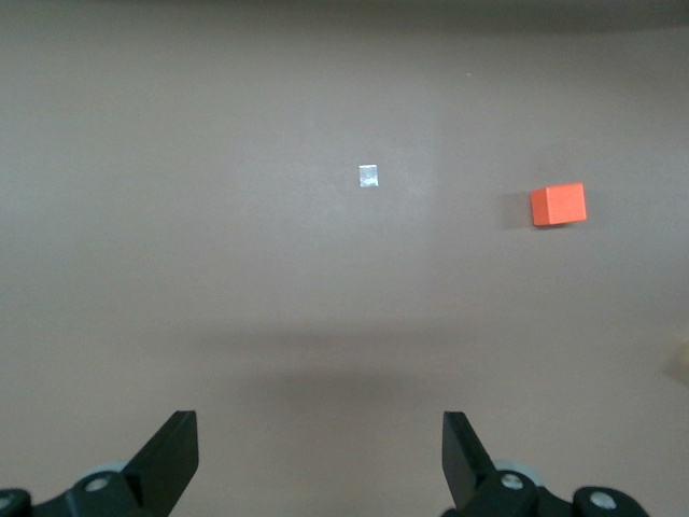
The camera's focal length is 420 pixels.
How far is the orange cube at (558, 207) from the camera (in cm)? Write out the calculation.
Actual span ≈ 5.1 cm
Endpoints: (556, 185), (560, 223)
Span in pixels = √((560 − 556)² + (223 − 185)²) = 38 px
Depth = focal length × actual span ÷ span in pixels = 420 × 5.1 ÷ 38 = 56.4 cm
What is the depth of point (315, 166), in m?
0.58
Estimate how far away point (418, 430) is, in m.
0.60
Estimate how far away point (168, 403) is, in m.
0.59
